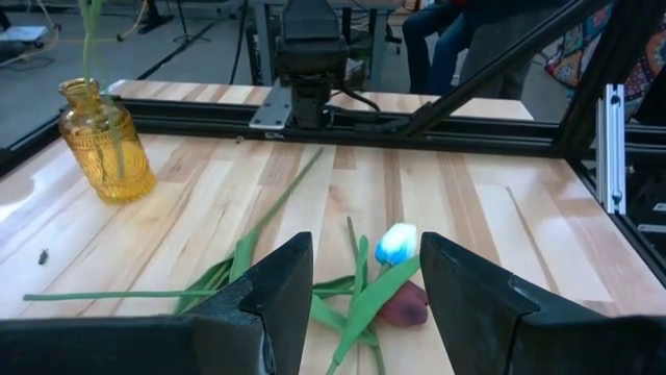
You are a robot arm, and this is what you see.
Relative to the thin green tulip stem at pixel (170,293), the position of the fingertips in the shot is higher.
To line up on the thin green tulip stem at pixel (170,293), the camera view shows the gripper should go down.
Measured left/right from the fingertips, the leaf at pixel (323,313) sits 21 millimeters left.
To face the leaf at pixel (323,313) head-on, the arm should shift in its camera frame down.
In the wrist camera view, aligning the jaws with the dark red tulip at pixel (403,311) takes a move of 40 millimeters right and 118 millimeters down.
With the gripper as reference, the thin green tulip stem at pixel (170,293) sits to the left.
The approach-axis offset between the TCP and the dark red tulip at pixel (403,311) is 112 millimeters.
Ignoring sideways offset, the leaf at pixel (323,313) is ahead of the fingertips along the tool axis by 117 millimeters.
